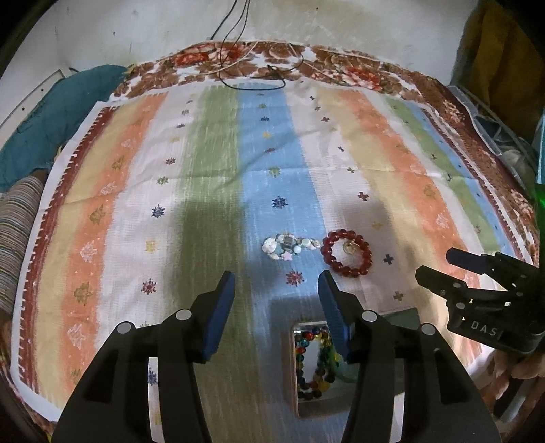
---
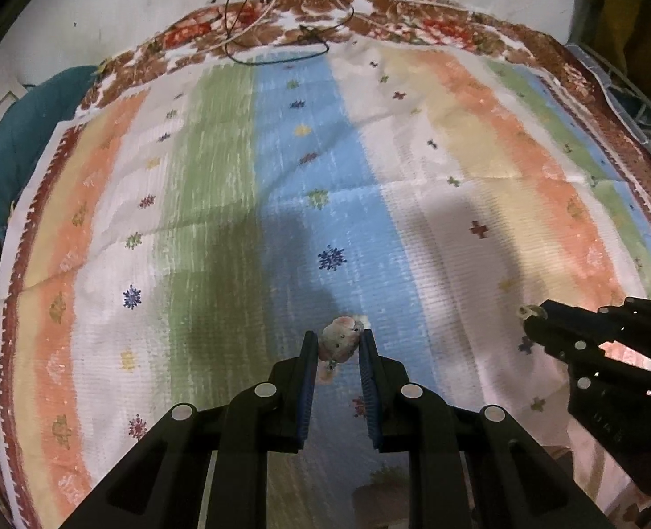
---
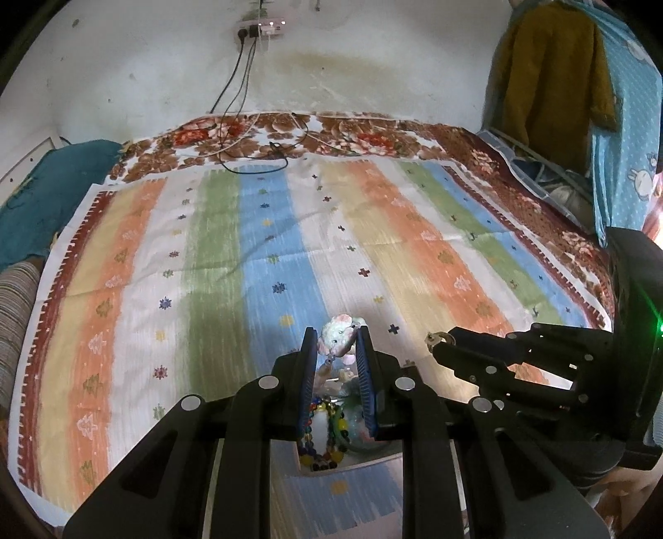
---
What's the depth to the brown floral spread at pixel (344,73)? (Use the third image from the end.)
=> About 616 mm.
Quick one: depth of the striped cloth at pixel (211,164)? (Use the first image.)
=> About 340 mm.
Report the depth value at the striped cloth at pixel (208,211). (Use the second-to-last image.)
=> About 244 mm.
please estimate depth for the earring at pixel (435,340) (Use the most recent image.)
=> About 168 mm.
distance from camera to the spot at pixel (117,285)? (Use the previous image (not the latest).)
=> About 209 mm.
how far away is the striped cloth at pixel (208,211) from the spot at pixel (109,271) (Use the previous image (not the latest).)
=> About 125 mm.
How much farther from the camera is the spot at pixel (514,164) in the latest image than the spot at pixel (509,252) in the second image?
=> 722 mm.
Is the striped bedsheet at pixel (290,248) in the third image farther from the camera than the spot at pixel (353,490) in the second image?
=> Yes.
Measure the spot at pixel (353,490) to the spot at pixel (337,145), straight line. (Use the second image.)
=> About 313 mm.
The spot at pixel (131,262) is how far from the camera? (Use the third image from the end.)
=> About 234 mm.
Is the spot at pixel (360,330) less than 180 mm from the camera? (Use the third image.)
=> Yes.
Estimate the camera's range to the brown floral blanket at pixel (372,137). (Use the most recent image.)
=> About 854 mm.
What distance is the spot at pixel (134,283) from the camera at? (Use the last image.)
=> About 336 mm.
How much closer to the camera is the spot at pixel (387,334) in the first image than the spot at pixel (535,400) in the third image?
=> 20 mm.
